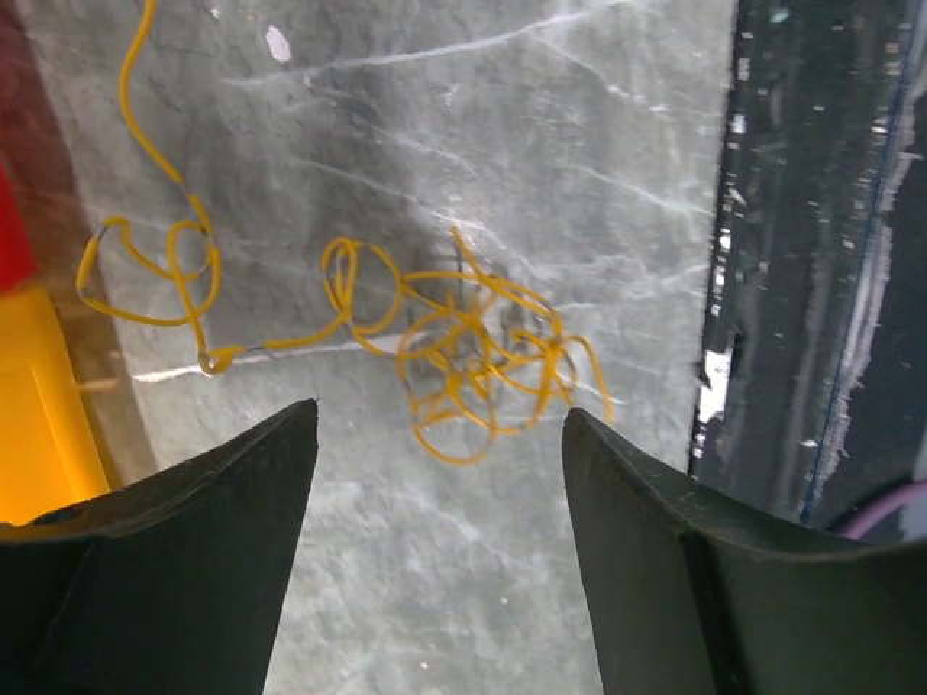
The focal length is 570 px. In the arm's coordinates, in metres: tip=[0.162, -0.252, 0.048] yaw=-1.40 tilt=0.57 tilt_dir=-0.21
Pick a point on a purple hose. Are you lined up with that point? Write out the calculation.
Purple hose: pixel (908, 493)
Where the gripper would land: (416, 363)
Error right in the image ≈ 0.236 m
Error up in the image ≈ -0.086 m
Image right, in the arm's axes = (cos(yaw), sin(yaw)) = (cos(-1.40), sin(-1.40)) = (0.170, -0.985)
Image up, in the arm's axes = (-sin(yaw), cos(yaw)) = (0.985, 0.170)
Move = error right · image right + error up · image up = 0.236 · (0.170, -0.985) + (-0.086) · (0.985, 0.170) = (-0.045, -0.247) m
Target = tip + move = (0.162, -0.252) + (-0.045, -0.247) = (0.117, -0.499) m
Length of the move = √((-0.045)² + (-0.247)²) = 0.251 m
Lined up (within 0.02 m)? 0.251 ≥ 0.02, so no
